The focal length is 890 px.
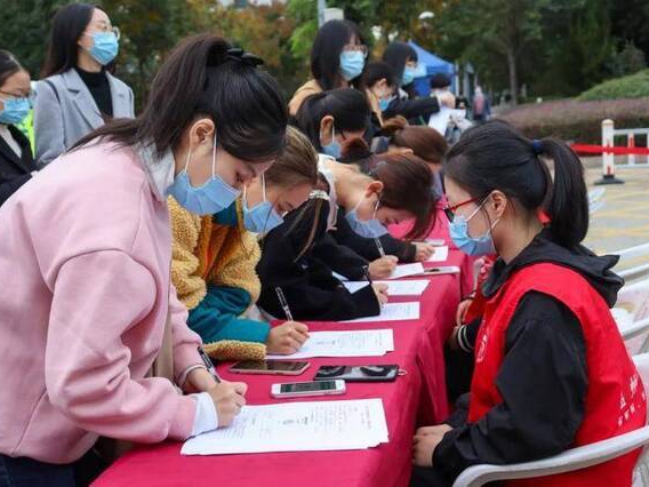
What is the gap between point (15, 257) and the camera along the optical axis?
1465 millimetres

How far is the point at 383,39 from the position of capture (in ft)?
69.6

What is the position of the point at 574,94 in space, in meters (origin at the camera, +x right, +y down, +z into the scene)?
(8.29, -4.95, 29.78)

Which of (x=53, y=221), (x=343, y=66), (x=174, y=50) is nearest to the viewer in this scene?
(x=53, y=221)

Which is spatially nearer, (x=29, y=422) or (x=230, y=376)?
(x=29, y=422)

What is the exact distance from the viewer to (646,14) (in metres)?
29.0

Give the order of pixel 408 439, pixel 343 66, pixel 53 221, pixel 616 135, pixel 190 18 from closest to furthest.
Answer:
pixel 53 221, pixel 408 439, pixel 343 66, pixel 616 135, pixel 190 18

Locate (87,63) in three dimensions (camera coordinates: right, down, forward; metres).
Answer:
(-1.12, -0.85, 4.22)

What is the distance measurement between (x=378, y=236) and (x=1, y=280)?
2.30 meters

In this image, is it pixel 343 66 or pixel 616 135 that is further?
pixel 616 135

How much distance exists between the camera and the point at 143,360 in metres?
1.59

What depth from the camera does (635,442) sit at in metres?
1.78

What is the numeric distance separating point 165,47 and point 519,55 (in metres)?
15.9

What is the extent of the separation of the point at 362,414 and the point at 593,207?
14.7 feet

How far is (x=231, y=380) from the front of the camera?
7.09 feet

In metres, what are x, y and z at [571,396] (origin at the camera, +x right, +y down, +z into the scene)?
(0.50, 0.31, 1.80)

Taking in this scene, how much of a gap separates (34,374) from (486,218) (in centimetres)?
115

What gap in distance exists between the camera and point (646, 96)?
67.1 feet

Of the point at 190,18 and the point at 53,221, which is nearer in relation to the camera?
the point at 53,221

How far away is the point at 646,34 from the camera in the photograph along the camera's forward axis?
29373 mm

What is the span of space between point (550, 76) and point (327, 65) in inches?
1077

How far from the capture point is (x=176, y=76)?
1616 millimetres

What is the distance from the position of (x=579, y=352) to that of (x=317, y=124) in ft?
7.58
